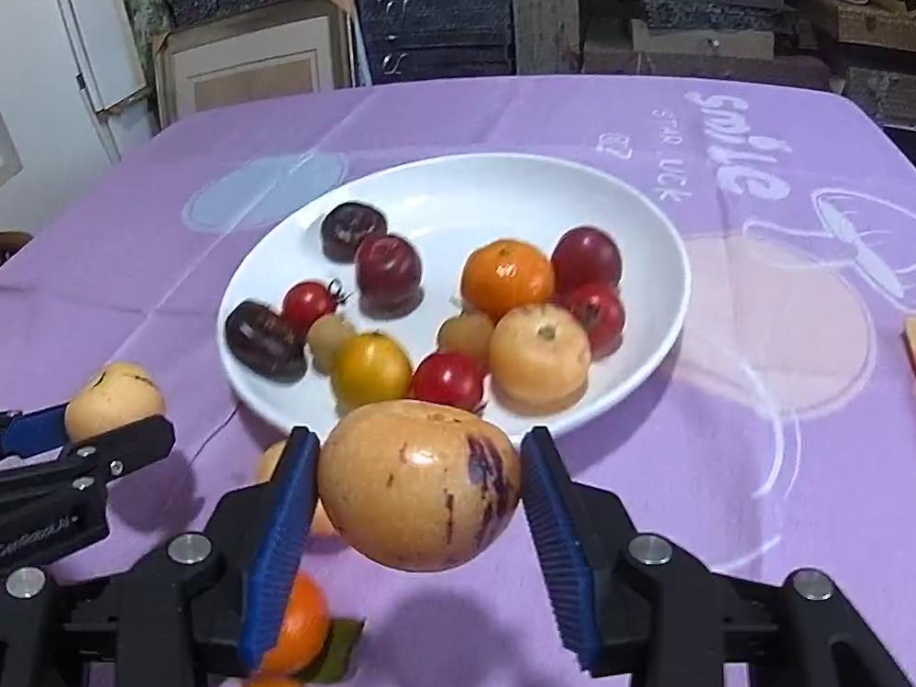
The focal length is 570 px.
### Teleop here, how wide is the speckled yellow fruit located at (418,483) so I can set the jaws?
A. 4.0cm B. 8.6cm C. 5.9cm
A

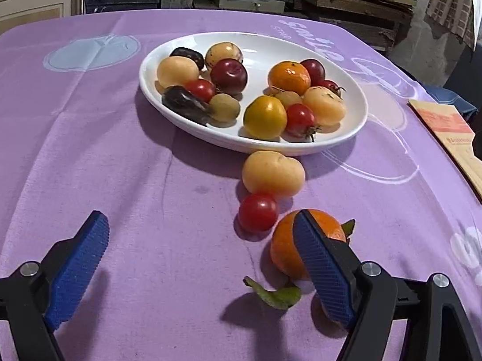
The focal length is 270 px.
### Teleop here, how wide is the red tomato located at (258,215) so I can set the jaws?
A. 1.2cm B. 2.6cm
B

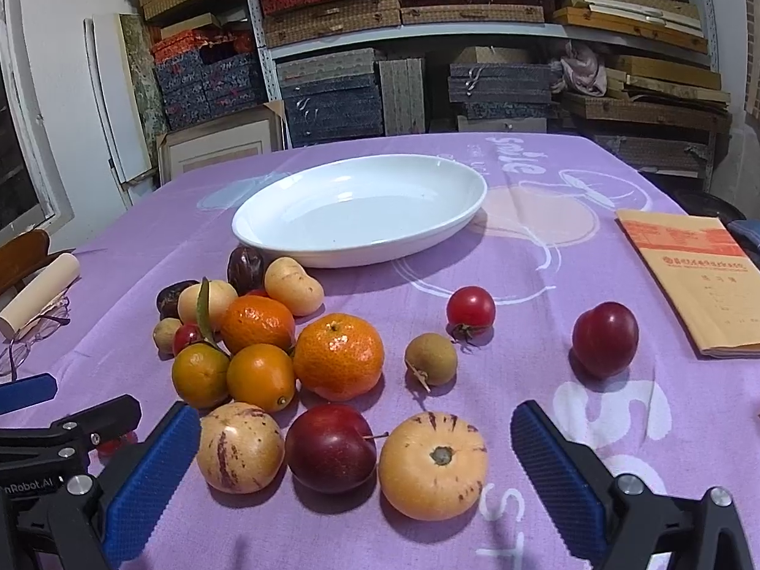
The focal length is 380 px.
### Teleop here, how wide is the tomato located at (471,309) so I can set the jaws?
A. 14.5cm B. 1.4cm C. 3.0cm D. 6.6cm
C

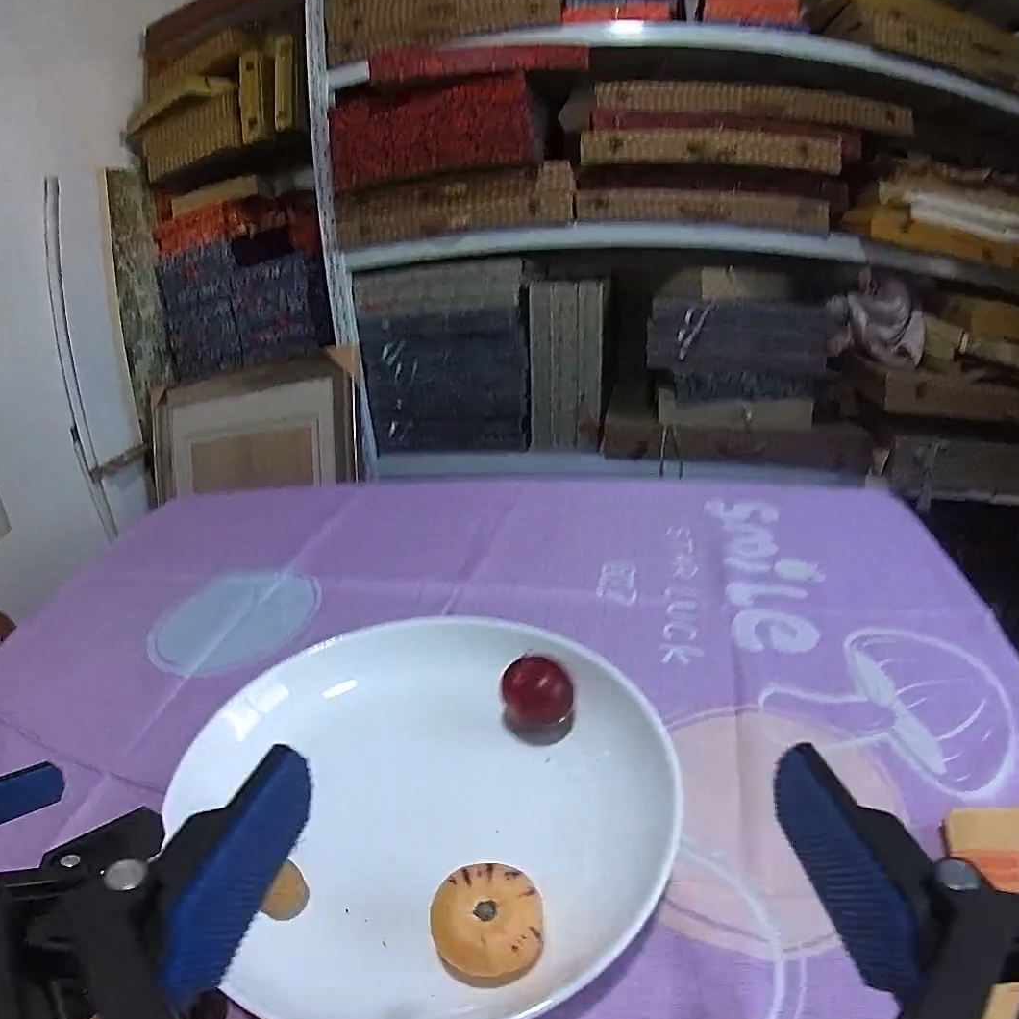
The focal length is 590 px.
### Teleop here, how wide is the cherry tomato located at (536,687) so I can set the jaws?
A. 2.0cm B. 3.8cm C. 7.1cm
B

